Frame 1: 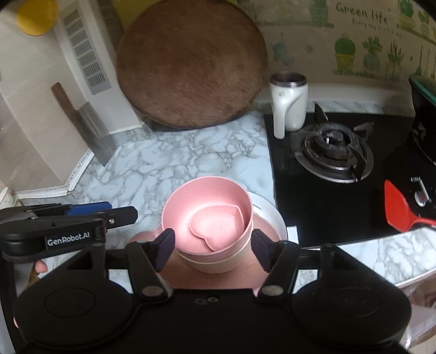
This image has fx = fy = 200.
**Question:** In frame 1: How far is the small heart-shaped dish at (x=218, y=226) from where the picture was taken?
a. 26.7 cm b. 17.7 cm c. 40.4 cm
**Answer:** a.

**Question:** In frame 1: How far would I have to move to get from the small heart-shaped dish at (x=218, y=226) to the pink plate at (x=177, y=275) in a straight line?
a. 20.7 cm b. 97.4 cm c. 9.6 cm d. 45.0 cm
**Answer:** c.

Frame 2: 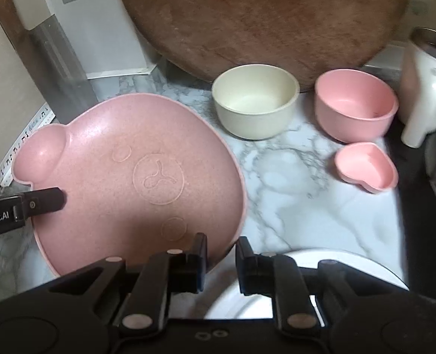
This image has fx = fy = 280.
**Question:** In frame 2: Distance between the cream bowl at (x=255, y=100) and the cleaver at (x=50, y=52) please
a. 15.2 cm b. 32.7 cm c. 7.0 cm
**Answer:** b.

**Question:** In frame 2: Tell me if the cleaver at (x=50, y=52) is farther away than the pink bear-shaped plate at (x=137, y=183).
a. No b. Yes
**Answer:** b.

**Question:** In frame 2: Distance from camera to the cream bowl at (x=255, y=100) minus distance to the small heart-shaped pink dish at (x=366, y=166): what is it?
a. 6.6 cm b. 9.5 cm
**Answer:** b.

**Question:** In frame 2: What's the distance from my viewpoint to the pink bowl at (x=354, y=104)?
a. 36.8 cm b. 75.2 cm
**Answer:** a.

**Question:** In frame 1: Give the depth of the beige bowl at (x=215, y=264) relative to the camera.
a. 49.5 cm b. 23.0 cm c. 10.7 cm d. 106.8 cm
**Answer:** b.

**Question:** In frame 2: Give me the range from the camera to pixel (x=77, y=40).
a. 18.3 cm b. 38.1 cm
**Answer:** b.

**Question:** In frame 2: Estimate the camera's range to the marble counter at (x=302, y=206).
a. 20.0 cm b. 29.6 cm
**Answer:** b.

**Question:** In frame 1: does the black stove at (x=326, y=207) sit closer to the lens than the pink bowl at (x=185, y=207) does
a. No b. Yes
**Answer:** a.

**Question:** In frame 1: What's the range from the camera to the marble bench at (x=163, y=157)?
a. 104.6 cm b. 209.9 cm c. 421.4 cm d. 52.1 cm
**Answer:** d.

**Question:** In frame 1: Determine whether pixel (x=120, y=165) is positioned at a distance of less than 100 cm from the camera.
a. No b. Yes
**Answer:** b.

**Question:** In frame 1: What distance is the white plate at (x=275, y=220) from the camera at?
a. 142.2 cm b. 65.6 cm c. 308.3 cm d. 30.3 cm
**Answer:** d.

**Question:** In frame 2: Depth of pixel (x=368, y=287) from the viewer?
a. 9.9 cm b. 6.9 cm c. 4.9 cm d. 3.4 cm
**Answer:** b.

